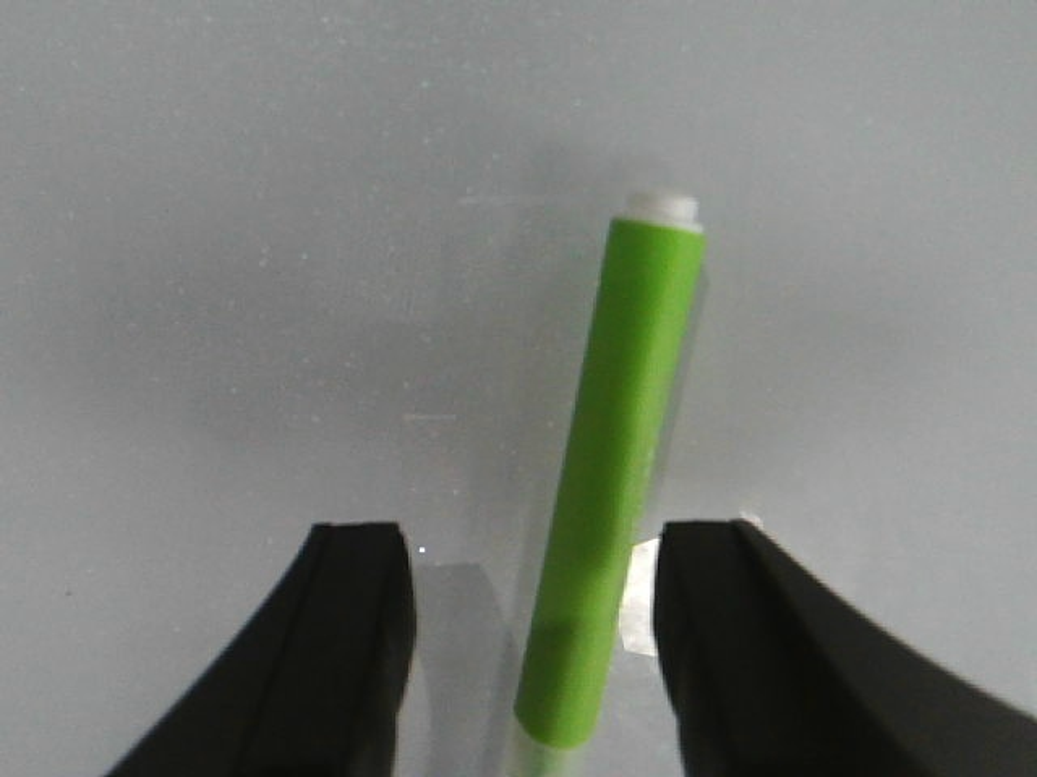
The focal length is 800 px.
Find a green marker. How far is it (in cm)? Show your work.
Location: (653, 251)
Edges: (561, 478), (643, 497)
Size in pixels = √((643 - 561)² + (497 - 478)²) = 84 px
Physical size ≈ 1.4 cm
Distance from the camera = focal length × physical size / size in pixels = 800 × 1.4 / 84 = 13.3 cm
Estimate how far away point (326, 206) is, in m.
0.143
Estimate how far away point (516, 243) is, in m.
0.142
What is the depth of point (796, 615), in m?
0.085
